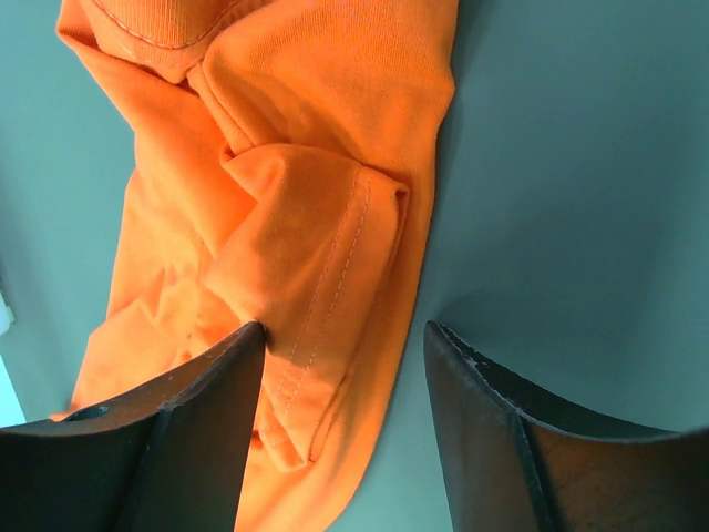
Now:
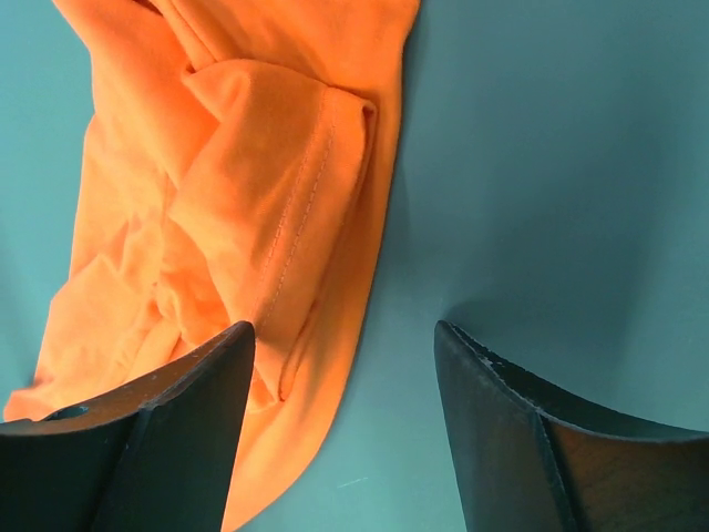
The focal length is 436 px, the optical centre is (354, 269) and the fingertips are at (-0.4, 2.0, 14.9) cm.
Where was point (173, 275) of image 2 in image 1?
[207, 330]
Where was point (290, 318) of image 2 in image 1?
[321, 390]
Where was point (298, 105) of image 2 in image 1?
[332, 185]
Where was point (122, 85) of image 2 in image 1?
[164, 164]
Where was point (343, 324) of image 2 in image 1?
[374, 390]
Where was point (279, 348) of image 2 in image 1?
[309, 418]
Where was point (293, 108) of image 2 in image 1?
[327, 188]
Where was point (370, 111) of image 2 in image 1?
[403, 192]
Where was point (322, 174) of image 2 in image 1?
[354, 251]
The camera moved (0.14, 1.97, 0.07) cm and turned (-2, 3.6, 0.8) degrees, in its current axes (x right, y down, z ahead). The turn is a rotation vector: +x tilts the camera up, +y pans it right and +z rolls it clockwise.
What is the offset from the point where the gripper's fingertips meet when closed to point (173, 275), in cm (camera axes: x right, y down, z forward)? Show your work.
Same point in image 1: (207, 330)
Lens distortion: small
Without the rotation = (207, 330) rotated by (2, -3.6, -0.8) degrees = (177, 318)
Disparity in y = 318 − 275 = 43 px
Pixels from centre = 318 − 269 = 49 px
Depth = (focal length × move down − pixels from centre × move ahead) ÷ disparity = (436 × 1.97 − 49 × 0.07) ÷ 43 = (858.92 − 3.43) ÷ 43 = 855.49 ÷ 43 = 19.9 cm
Right of the camera = (x − centre x) × depth ÷ focal length = (173 − 354) × 19.9 ÷ 436 = -8.3 cm
Down from the camera = (y − centre y) × depth ÷ focal length = (275 − 269) × 19.9 ÷ 436 = 0.3 cm
From the fingertips = (right, down, depth) − fingertips = (-8.3, 0.3, 19.9) − (-0.4, 2.0, 14.9) = (-7.9, -1.7, 5.0) cm
Is that point where the fingertips would close? no
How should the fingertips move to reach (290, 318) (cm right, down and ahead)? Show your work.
Same point in image 1: (321, 390)
Lens distortion: small
Without the rotation = (321, 390) rotated by (2, -3.6, -0.8) degrees = (295, 375)
Disparity in y = 375 − 318 = 57 px
Pixels from centre = 375 − 269 = 106 px
Depth = (focal length × move down − pixels from centre × move ahead) ÷ disparity = (436 × 1.97 − 106 × 0.07) ÷ 57 = (858.92 − 7.42) ÷ 57 = 851.5 ÷ 57 = 14.9 cm
Right of the camera = (x − centre x) × depth ÷ focal length = (290 − 354) × 14.9 ÷ 436 = -2.2 cm
Down from the camera = (y − centre y) × depth ÷ focal length = (318 − 269) × 14.9 ÷ 436 = 1.7 cm
From the fingertips = (right, down, depth) − fingertips = (-2.2, 1.7, 14.9) − (-0.4, 2.0, 14.9) = (-1.8, -0.3, 0.0) cm
Is that point where the fingertips would close? yes
